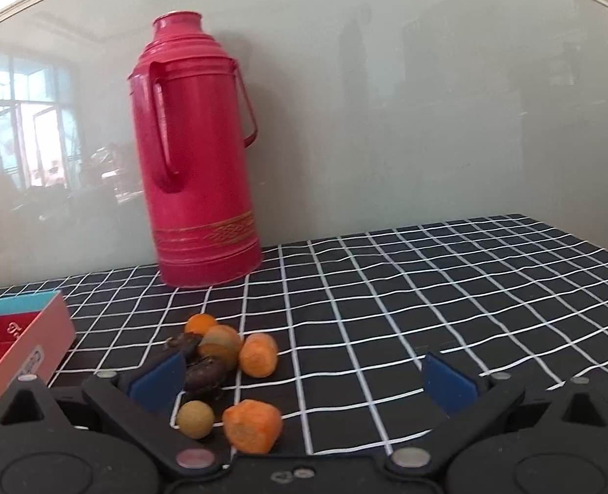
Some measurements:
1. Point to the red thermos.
(196, 155)
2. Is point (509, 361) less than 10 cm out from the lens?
no
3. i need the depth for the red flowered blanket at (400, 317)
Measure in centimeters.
no red flowered blanket in this image
